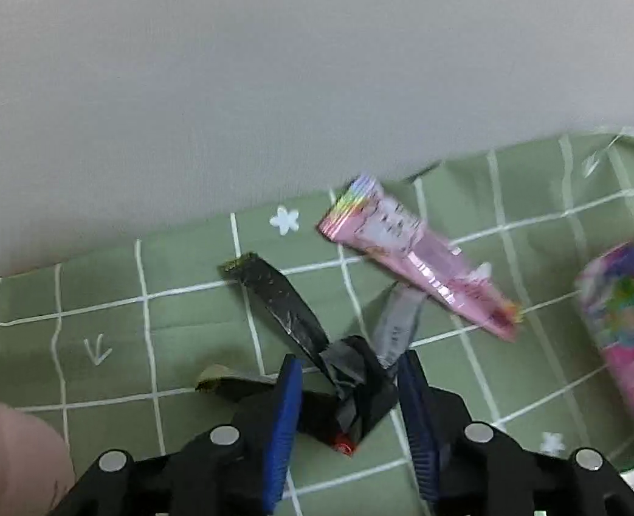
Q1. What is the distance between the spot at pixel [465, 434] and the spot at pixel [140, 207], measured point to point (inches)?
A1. Close to 6.2 inches.

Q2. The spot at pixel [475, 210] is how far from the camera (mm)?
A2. 192 millimetres or so.

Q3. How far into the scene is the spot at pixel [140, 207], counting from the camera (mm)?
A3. That's 160 millimetres.

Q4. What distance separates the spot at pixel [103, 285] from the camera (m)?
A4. Roughly 0.160 metres from the viewpoint.

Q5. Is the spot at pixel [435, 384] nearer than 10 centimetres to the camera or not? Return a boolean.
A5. False

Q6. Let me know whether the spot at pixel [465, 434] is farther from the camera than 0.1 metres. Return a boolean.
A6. False

